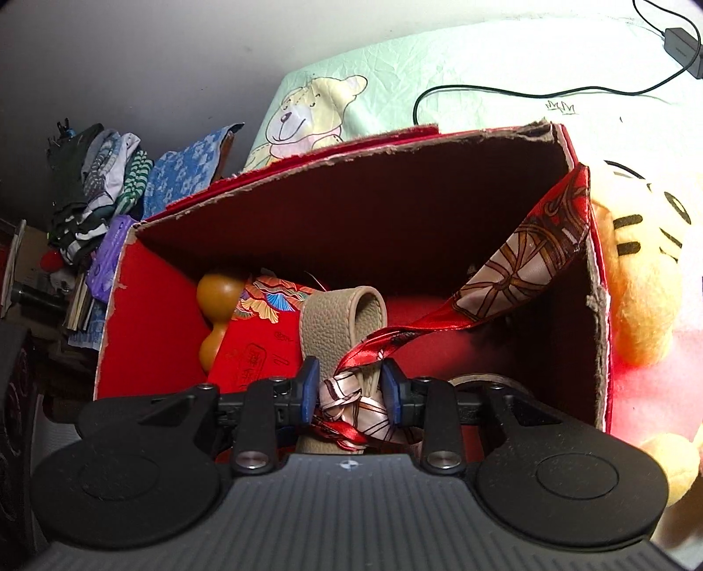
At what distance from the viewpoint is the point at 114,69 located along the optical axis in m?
0.402

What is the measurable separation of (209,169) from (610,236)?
51.1cm

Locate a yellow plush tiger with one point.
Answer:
(641, 272)

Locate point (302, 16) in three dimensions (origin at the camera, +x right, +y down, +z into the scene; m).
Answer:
(-0.067, -0.381, 0.345)

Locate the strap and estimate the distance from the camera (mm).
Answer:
(333, 320), 136 mm

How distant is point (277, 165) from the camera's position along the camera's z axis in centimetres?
15.3

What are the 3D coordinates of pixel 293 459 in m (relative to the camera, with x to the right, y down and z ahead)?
(-0.011, 0.034, 0.056)

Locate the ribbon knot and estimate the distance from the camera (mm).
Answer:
(351, 403), 122 mm

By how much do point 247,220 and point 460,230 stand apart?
0.416ft

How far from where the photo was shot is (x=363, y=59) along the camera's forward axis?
0.373 meters

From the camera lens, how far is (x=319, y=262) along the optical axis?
9.45 inches

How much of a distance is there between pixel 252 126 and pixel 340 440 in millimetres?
624

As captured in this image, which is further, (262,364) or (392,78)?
(392,78)

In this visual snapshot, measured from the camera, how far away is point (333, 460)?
57mm

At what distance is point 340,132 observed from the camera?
0.329 meters

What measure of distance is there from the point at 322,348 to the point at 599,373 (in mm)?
105

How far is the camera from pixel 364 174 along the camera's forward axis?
143 millimetres

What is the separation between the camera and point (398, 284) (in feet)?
0.790

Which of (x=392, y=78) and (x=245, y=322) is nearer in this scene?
(x=245, y=322)

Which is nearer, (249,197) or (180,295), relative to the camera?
(249,197)
